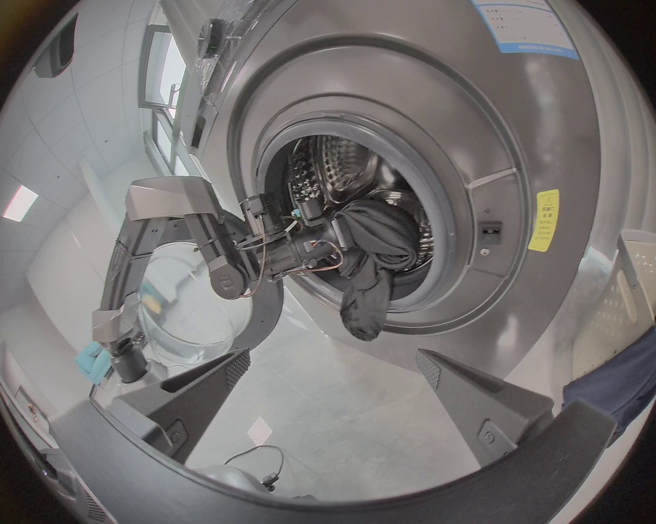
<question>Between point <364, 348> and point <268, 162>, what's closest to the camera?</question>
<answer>point <268, 162></answer>
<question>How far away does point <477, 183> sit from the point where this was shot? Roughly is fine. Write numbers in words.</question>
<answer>one hundred seven millimetres</answer>
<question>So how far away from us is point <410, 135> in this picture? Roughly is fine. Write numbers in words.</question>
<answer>one hundred fifteen millimetres</answer>
